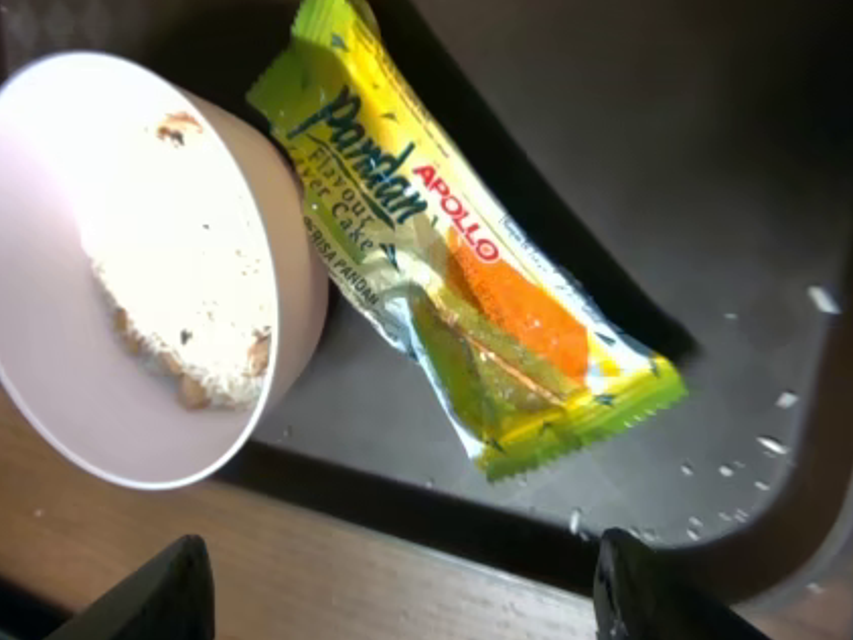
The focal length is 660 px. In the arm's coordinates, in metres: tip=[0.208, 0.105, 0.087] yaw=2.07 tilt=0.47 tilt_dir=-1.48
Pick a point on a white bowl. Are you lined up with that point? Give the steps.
White bowl: at (43, 161)
Going straight down, the gripper lands at: (530, 412)
Error right in the picture ≈ -0.149 m
Error up in the picture ≈ 0.064 m
Picture right, in the arm's axes = (cos(yaw), sin(yaw)) = (cos(2.07), sin(2.07)) = (-0.479, 0.878)
Picture up, in the arm's axes = (-sin(yaw), cos(yaw)) = (-0.878, -0.479)
Move = error right × picture right + error up × picture up = -0.149 × (-0.479, 0.878) + 0.064 × (-0.878, -0.479) = (0.015, -0.161) m
Goal = tip + move = (0.208, 0.105) + (0.015, -0.161) = (0.223, -0.056) m
Length of the move = √(0.015² + (-0.161)²) = 0.162 m
Lined up (within 0.02 m)? 0.162 ≥ 0.02, so no
